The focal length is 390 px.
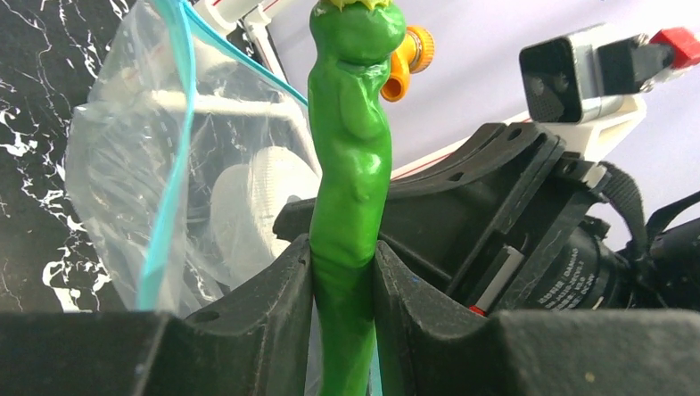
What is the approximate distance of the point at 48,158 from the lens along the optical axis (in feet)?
1.092

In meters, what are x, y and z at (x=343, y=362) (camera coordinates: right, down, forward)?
(-0.002, 0.055, 0.127)

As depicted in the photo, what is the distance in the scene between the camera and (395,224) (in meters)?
0.171

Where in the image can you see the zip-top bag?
(146,161)

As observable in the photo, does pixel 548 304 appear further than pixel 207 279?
No

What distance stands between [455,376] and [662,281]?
0.180 meters

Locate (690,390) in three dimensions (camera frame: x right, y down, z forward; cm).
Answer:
(2.7, 1.5, 3.0)

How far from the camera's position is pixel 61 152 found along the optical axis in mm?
344

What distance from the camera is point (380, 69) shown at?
0.104 m

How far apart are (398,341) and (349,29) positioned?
0.074m

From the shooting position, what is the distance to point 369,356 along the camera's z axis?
0.426 ft

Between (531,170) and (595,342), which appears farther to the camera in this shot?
(531,170)

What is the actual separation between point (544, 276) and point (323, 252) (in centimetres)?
10.7

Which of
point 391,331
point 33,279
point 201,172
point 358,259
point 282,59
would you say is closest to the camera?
point 391,331

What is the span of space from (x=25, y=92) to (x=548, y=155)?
1.369 ft

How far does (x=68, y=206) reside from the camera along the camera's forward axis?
33.2cm

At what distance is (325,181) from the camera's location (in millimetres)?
114

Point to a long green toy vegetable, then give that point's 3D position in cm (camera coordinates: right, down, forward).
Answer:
(351, 153), at (0.1, -1.2, 10.9)

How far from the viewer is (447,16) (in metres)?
0.730
